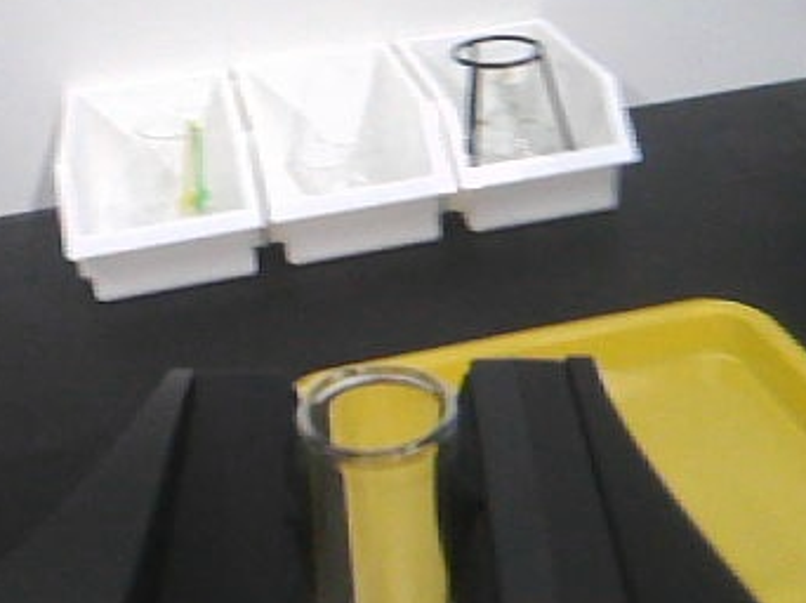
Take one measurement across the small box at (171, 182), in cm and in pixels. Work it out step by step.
Real size ≈ 14.9 cm
Edge pixels: (56, 199), (250, 172)
Size in the image = √((250 − 56)² + (199 − 172)²) = 196 px
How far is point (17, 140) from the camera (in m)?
1.070
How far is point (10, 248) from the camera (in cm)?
102.6
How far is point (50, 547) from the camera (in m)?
0.088
